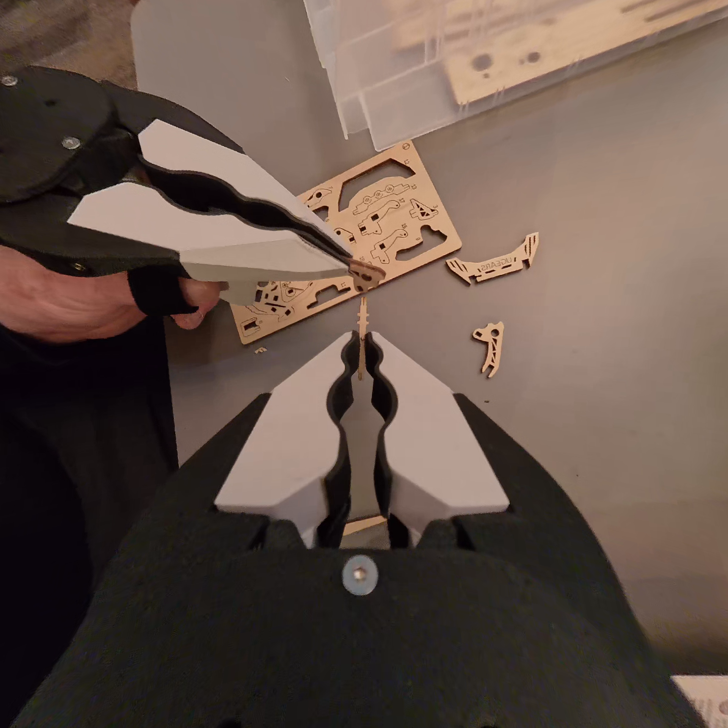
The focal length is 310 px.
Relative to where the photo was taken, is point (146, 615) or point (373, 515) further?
point (373, 515)

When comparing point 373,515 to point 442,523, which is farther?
point 373,515

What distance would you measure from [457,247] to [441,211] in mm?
28

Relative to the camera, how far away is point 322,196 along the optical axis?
8.85 inches

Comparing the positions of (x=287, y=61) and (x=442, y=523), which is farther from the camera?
(x=287, y=61)

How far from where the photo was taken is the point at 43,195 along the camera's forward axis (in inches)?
4.44

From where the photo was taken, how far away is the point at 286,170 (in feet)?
0.780

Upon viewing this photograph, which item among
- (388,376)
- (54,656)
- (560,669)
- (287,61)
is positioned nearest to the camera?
(560,669)

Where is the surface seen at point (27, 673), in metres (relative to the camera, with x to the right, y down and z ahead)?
(-0.203, 0.187, 0.184)

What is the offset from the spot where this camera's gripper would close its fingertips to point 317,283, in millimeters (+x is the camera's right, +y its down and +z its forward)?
(-34, -42, 65)

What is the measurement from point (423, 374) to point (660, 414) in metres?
0.163

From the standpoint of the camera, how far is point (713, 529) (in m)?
0.160

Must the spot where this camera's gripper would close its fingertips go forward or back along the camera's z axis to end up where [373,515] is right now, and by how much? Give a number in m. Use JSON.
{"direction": "forward", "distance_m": 0.041}

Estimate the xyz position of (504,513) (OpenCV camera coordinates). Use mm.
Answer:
(29, 31, 63)

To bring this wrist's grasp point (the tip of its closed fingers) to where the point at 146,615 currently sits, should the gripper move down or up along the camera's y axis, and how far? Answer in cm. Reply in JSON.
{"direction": "down", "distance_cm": 5.2}

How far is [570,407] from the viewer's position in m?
0.180

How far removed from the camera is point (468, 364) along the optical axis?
0.637ft

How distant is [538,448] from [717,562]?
9.8cm

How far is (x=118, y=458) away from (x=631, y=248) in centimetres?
37.7

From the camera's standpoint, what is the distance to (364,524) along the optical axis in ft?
0.621

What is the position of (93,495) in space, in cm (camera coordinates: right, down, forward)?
(-20.4, 9.9, 23.0)

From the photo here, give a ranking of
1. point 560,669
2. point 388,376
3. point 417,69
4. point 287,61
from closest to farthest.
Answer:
1. point 560,669
2. point 388,376
3. point 417,69
4. point 287,61

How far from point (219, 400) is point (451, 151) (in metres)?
0.243

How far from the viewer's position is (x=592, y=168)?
194 millimetres

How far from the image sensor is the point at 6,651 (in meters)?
0.178

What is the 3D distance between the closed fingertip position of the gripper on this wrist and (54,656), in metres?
0.289

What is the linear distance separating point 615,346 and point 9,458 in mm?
409
